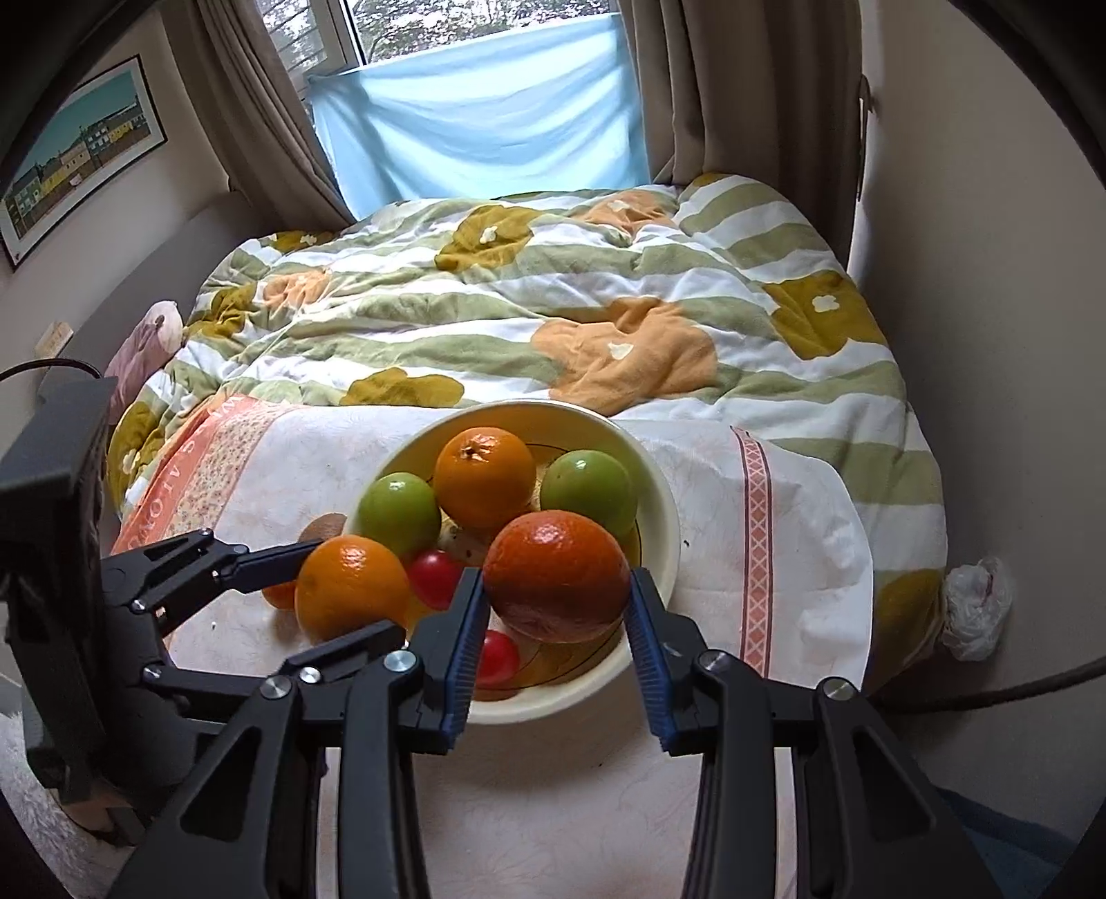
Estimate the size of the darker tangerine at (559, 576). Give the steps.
True size ≈ 3.7 cm
Edge pixels: (483, 579), (630, 574)
Size in the image = √((630 - 483)² + (579 - 574)²) = 147 px
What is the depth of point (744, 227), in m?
0.713
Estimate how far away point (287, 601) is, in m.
0.240
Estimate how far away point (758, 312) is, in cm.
56.9
